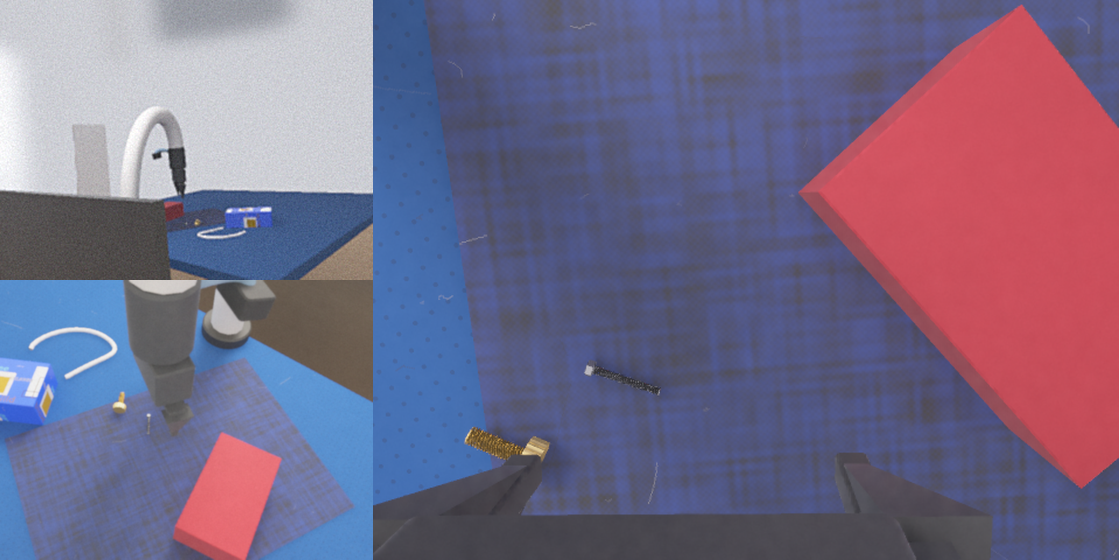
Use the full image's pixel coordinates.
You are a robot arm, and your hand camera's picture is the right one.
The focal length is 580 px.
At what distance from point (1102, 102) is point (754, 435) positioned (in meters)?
0.201

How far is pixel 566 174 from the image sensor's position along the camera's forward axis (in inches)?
9.29

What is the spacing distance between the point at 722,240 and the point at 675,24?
8.7cm

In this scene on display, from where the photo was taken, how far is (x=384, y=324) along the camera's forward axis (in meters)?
0.244

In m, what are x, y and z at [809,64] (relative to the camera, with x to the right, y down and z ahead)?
(0.025, -0.087, 0.233)

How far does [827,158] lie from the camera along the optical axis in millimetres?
238

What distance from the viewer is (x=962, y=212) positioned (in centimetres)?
18.8

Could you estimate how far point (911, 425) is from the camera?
256 mm

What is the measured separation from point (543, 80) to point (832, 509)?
0.220 m

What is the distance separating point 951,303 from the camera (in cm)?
19.2

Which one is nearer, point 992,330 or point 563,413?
point 992,330

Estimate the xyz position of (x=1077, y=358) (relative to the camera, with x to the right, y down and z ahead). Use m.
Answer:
(0.112, 0.027, 0.196)

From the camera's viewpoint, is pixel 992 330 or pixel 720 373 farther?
pixel 720 373

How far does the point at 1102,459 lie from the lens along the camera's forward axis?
0.662 feet

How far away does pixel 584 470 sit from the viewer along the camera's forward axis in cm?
25.4

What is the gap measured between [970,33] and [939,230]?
98 mm

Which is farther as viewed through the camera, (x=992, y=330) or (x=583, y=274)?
(x=583, y=274)
